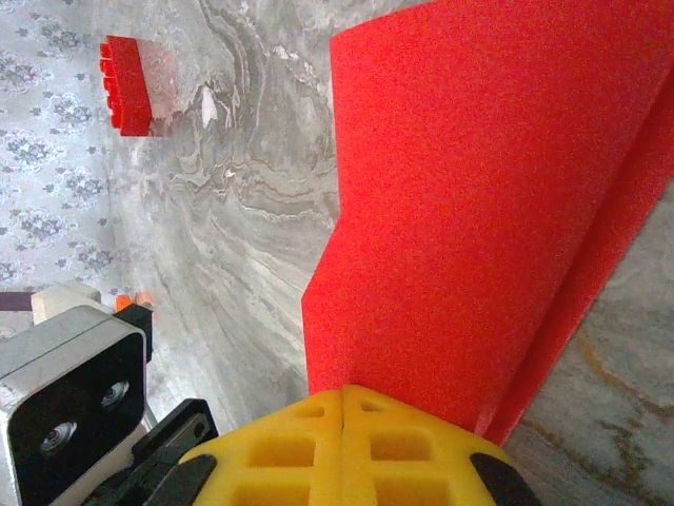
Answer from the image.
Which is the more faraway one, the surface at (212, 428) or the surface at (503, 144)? It would be the surface at (212, 428).
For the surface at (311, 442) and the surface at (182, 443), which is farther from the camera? That's the surface at (182, 443).
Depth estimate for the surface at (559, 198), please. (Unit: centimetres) I'd estimate 6.1 centimeters.
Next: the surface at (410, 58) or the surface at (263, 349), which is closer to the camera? Should be the surface at (410, 58).
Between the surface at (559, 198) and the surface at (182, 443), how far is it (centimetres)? They're about 17.2 centimeters apart.
